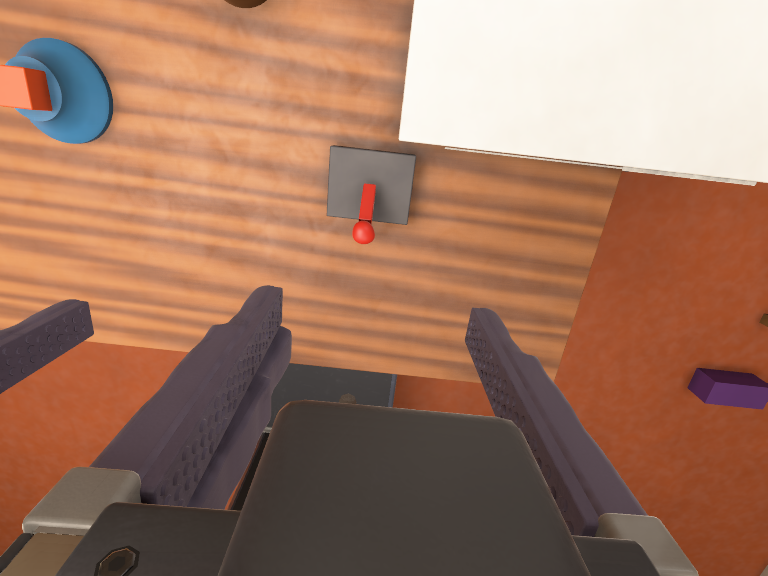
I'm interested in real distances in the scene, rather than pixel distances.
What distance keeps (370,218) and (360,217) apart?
0.040ft

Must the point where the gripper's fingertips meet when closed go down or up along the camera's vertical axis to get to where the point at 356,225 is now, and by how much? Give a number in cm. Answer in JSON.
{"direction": "up", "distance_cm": 8.6}

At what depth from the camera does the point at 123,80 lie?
0.490m

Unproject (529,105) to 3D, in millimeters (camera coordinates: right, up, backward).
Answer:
(169, 213, -452)

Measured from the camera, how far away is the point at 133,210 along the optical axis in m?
0.551

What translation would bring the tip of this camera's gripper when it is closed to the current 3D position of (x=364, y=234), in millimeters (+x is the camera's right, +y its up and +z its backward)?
(-20, 75, -295)

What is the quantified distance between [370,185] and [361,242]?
0.262 ft

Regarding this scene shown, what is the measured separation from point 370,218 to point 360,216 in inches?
0.49

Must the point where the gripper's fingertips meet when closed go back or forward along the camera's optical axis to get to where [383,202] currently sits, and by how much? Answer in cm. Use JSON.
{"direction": "forward", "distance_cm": 34.4}

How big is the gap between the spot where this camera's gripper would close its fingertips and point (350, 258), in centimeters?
40.7

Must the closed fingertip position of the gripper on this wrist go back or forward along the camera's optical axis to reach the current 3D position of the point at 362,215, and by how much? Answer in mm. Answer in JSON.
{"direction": "forward", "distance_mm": 307}

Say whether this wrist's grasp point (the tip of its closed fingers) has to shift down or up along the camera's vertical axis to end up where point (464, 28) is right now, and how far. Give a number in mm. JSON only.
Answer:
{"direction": "up", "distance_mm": 296}

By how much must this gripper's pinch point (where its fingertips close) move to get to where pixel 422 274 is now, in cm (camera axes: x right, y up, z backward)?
(6.0, 3.2, -40.6)

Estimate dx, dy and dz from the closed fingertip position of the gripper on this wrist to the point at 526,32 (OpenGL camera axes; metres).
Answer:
(0.160, 0.292, -0.257)

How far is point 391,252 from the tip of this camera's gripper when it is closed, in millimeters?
400

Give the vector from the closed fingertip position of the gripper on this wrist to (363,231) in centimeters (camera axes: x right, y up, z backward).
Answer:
(-2.1, 7.9, -29.4)

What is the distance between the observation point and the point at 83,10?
463mm

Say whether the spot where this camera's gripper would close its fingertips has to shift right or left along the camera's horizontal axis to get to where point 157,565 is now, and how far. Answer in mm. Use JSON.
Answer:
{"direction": "left", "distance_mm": 25}

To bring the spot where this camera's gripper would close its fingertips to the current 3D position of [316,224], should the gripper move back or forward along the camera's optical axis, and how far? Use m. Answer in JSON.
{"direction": "forward", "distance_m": 0.383}

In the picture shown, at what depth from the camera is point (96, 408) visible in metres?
1.716
